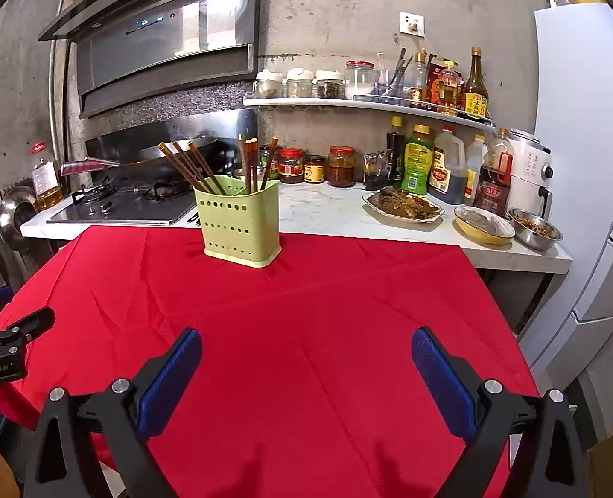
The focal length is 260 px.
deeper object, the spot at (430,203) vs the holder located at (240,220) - The spot at (430,203).
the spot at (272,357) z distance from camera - 29.3 centimeters.
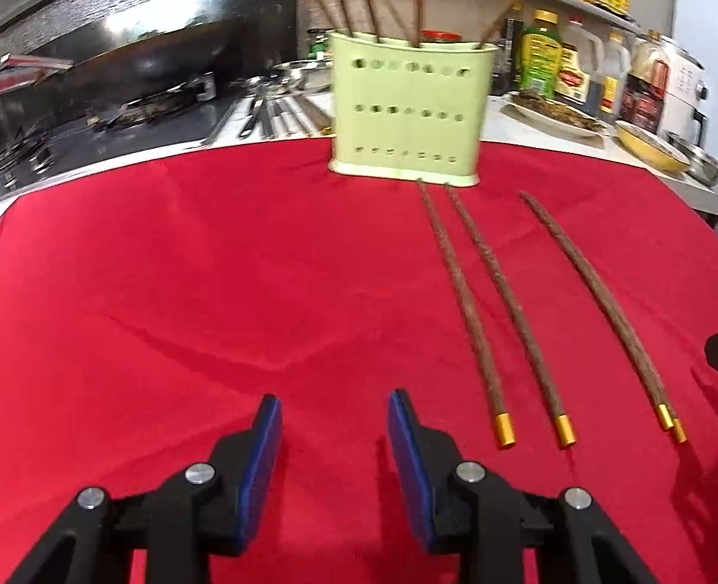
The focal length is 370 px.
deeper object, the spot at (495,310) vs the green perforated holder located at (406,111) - The green perforated holder located at (406,111).
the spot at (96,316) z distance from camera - 19.7 centimeters.
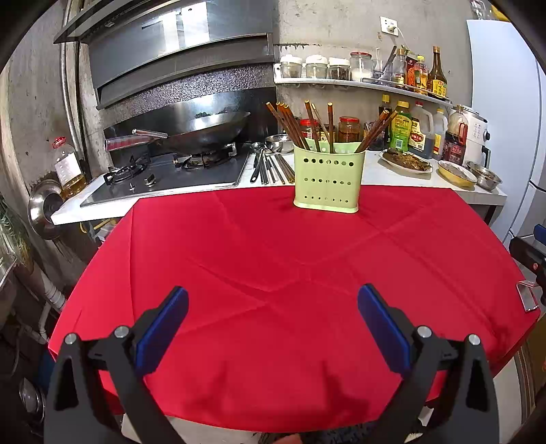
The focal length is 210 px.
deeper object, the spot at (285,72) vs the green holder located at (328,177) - The spot at (285,72).
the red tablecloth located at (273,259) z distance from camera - 33.6 centimeters.
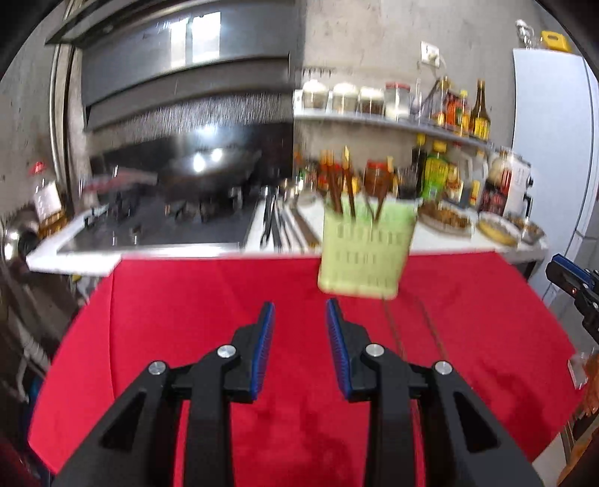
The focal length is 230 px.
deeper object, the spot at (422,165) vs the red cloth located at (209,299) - The spot at (422,165).
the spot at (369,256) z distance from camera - 33.7 centimeters.
